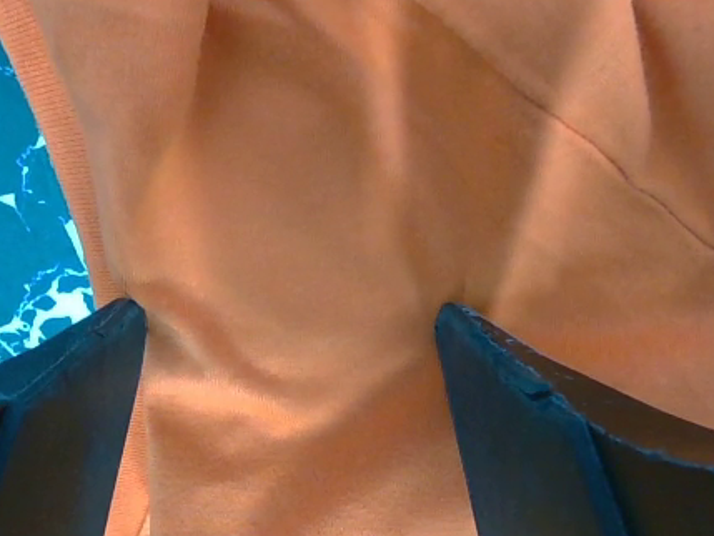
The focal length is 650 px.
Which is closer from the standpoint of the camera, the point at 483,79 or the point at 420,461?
the point at 483,79

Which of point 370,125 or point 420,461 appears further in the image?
point 420,461

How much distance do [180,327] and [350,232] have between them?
4.2cm

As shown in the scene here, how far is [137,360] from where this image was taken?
0.14 meters

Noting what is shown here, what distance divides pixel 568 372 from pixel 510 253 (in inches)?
1.66

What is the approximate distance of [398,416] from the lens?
6.25 inches

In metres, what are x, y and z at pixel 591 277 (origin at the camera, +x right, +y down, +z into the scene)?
(0.050, 0.002, 0.145)

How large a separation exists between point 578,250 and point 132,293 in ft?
0.31

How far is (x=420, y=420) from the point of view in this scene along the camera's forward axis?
160 millimetres

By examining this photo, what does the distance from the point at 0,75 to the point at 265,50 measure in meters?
0.06

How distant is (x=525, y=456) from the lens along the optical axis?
0.10m

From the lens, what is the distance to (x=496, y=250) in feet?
0.47

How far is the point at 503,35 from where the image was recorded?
0.12 metres

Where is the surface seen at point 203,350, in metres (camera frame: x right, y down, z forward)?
(-0.034, 0.018, 0.143)

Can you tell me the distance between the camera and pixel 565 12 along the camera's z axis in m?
0.11

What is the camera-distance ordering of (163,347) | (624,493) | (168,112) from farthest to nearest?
1. (163,347)
2. (168,112)
3. (624,493)

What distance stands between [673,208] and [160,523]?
142mm

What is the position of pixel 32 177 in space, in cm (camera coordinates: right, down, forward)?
(-7.2, -2.0, 13.7)

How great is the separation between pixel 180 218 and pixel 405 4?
60mm

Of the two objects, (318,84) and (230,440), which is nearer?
(318,84)

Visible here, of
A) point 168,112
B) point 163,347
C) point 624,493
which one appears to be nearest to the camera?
point 624,493

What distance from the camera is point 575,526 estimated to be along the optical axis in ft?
0.27

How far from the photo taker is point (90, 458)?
11.0 centimetres
